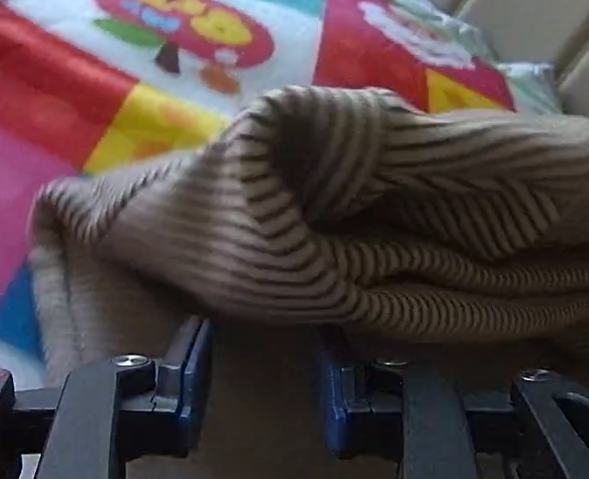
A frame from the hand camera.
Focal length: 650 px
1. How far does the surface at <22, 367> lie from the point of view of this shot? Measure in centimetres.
Approximately 18.5 cm.
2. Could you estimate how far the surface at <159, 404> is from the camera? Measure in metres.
Approximately 0.095 m.
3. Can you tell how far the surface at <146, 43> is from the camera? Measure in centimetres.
Approximately 37.2 cm.
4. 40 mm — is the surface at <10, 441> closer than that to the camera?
No.
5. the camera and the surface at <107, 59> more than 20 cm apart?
Yes.
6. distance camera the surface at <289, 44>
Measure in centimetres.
Approximately 46.3 cm.
